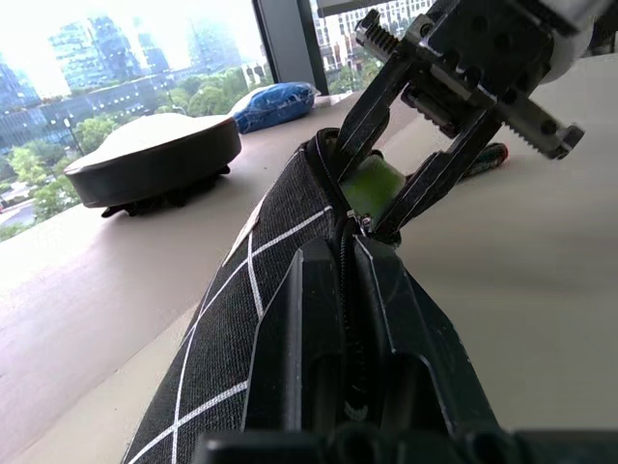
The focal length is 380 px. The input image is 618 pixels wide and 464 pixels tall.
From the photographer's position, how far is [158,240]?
1.161ft

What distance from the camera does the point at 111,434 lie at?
0.17 metres

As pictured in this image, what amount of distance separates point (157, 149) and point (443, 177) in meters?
0.30

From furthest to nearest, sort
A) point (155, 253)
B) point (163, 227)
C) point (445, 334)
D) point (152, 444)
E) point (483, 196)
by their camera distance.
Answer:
point (163, 227) > point (155, 253) > point (483, 196) > point (152, 444) > point (445, 334)

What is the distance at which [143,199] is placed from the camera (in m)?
0.43

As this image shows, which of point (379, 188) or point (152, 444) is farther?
point (379, 188)

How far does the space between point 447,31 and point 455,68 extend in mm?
14

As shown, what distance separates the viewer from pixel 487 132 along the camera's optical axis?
158 mm

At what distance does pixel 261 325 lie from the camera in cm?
7.0

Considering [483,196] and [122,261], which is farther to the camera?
[122,261]

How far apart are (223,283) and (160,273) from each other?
181 millimetres

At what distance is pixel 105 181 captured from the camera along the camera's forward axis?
37.7 cm

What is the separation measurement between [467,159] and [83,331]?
0.25m

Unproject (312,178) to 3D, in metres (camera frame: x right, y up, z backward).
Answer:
(0.002, 0.019, -0.133)

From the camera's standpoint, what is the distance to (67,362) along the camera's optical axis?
22.3 centimetres

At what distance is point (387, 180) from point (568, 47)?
8.3cm

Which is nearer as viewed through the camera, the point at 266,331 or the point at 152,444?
the point at 266,331

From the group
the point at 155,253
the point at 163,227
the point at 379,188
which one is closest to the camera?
the point at 379,188

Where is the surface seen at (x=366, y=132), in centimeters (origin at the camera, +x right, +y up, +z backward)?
(2.4, 4.0, -15.4)

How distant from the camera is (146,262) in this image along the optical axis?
317mm

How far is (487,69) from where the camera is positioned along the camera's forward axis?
145mm

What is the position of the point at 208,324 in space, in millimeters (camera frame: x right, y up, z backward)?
(-32, -29, -122)

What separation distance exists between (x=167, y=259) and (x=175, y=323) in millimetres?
94
